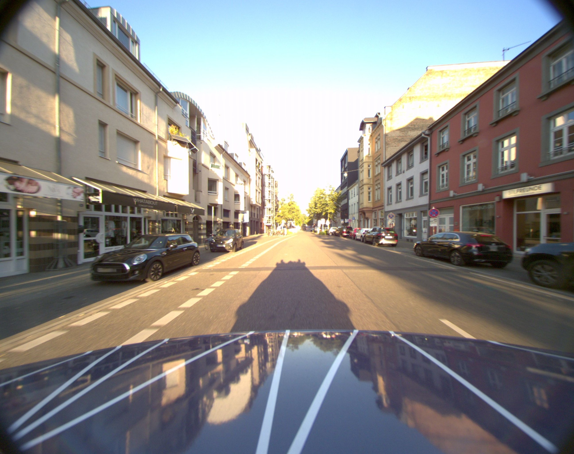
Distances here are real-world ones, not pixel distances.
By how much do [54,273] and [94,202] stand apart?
2.98 m

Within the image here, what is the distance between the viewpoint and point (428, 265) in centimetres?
898

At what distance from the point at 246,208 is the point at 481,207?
28378mm

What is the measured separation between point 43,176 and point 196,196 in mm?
11395

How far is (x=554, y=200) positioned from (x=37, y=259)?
74.9 feet

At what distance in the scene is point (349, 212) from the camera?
152 ft

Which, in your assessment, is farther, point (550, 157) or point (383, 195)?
point (383, 195)

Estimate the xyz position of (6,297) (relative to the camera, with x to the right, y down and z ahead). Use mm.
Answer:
(-7114, 1719, 5089)

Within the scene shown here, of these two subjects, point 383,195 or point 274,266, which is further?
point 383,195

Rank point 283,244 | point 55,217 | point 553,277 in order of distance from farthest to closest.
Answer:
point 283,244 → point 55,217 → point 553,277

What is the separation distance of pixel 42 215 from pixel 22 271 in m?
1.99

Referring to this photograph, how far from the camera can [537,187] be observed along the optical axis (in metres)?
9.16

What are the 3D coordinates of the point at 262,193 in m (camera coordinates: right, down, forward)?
(-6.00, -8.36, 47.78)

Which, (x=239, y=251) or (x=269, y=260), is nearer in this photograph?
(x=269, y=260)

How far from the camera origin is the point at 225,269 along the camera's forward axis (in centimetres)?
840

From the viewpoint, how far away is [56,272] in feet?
24.2

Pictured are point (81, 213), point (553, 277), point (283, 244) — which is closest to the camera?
point (553, 277)

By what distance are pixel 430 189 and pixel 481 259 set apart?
36.2ft

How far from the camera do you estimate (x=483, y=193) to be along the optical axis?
38.9 ft

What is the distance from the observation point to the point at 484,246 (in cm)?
784

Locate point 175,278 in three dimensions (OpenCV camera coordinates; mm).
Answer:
(-3975, 1741, 7107)

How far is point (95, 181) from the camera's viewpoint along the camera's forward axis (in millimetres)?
9016

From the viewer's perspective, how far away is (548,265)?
220 inches
